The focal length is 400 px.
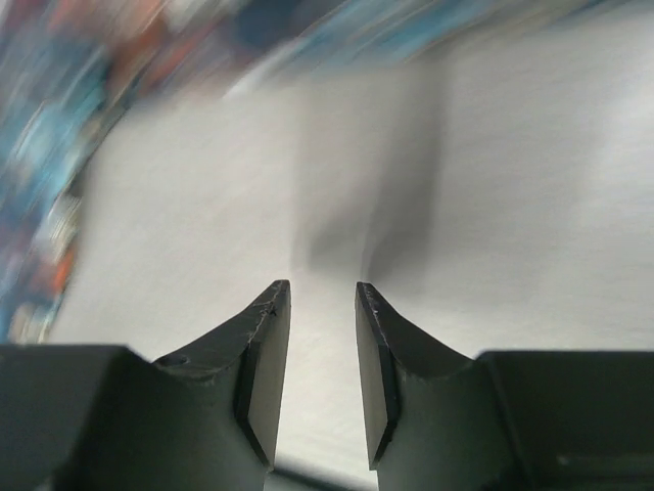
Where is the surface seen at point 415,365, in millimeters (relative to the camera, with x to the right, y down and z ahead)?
(16, 23, 75)

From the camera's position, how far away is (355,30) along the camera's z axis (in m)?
0.110

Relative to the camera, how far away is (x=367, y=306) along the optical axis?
11.8 centimetres

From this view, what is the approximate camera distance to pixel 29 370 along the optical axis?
34mm

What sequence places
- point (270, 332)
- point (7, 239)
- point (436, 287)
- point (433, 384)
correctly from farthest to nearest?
point (7, 239)
point (436, 287)
point (270, 332)
point (433, 384)

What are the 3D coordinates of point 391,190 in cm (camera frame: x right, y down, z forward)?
(2.1, -1.8, 13.1)

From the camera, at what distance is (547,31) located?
3.80 inches

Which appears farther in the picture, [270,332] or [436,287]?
[436,287]

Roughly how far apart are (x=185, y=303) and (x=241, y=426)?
13.6cm

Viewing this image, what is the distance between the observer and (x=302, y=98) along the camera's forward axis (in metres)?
0.125

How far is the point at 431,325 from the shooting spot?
0.502ft

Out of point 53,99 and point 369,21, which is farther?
point 53,99

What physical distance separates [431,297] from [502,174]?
0.051 meters

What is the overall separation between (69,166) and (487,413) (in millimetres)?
195

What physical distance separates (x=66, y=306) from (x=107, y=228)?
0.271ft

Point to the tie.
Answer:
(51, 152)

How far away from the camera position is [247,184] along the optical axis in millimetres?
148

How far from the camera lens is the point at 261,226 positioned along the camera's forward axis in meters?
0.156
